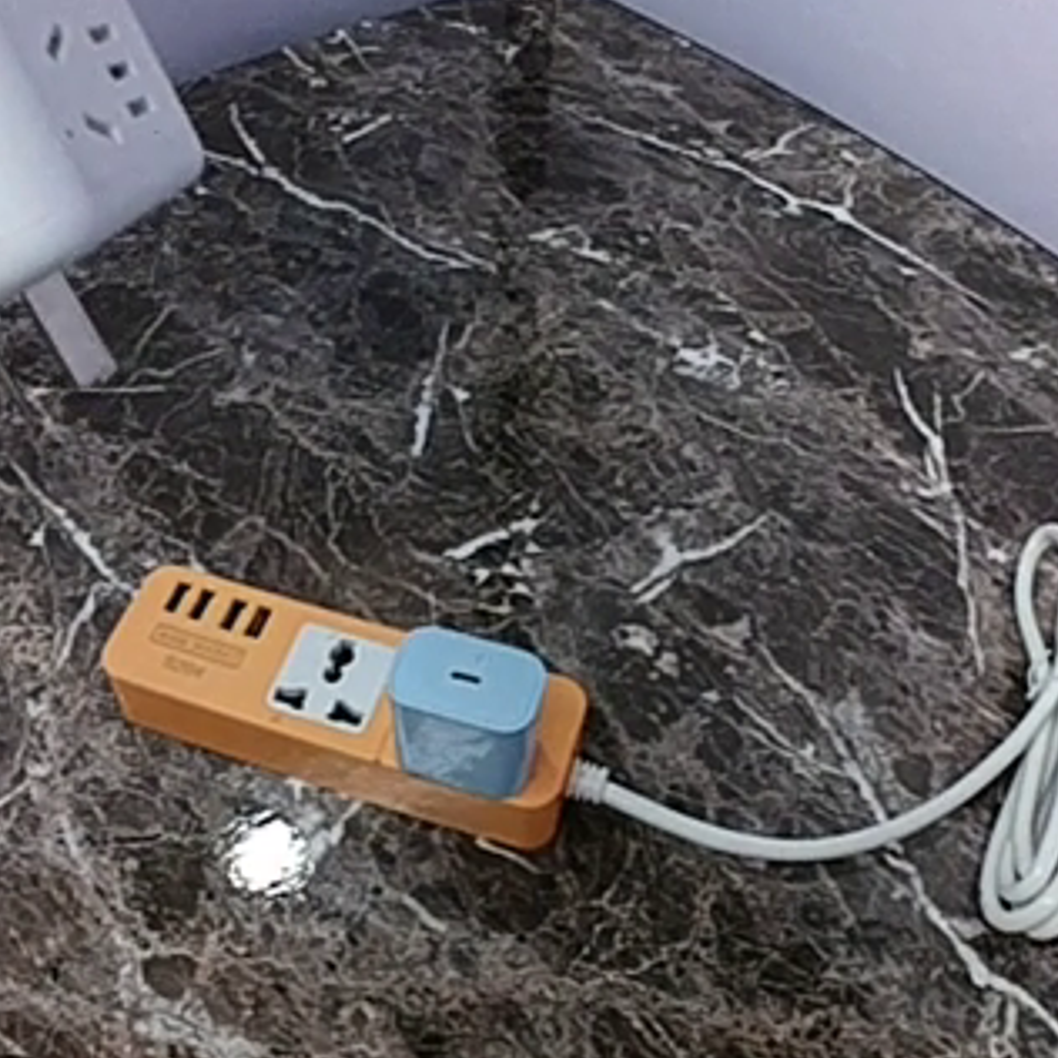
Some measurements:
### In the robot's view, is the blue plug at (467, 694) wider than 2 centimetres?
yes

### When the blue plug at (467, 694) is moved to the orange power strip at (266, 677), does it go right or left in the photo?
left

